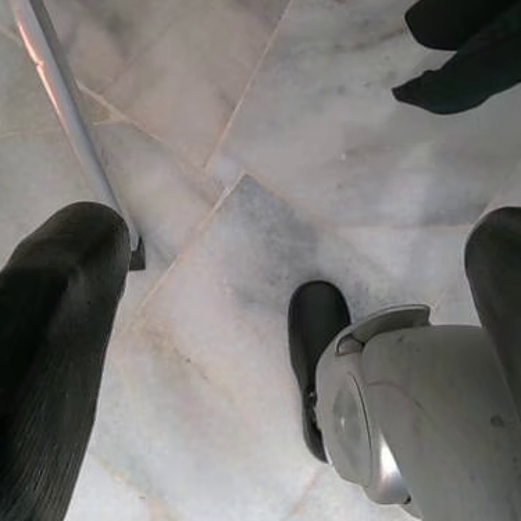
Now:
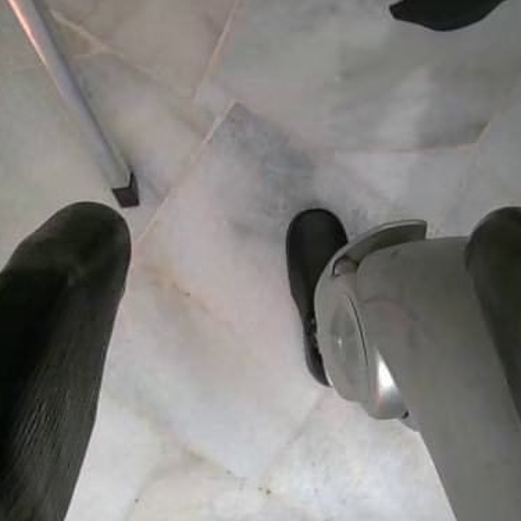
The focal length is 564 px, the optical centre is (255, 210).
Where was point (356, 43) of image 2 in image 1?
[362, 123]
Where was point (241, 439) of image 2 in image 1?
[233, 515]
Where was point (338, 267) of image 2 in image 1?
[342, 345]
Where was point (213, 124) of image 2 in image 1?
[222, 193]
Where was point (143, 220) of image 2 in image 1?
[148, 284]
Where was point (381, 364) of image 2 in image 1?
[384, 449]
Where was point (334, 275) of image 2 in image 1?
[338, 354]
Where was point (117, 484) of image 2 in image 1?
out of view
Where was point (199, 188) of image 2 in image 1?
[205, 255]
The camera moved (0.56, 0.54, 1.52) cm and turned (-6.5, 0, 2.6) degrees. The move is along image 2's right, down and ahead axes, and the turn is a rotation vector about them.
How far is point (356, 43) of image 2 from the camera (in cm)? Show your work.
In image 1: (362, 123)
Lens distortion: small
Without the rotation = (362, 123) rotated by (6.5, 0, -2.6) degrees = (359, 51)
Parallax in y = 51 - 43 = 8 px, too small to triangulate
Depth by eye ≈ 61.6 cm
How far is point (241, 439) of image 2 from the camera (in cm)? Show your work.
In image 1: (233, 515)
Lens distortion: small
Without the rotation = (233, 515) rotated by (6.5, 0, -2.6) degrees = (246, 437)
Parallax in x = 246 - 241 = 5 px, too small to triangulate
Depth by eye ≈ 63.4 cm
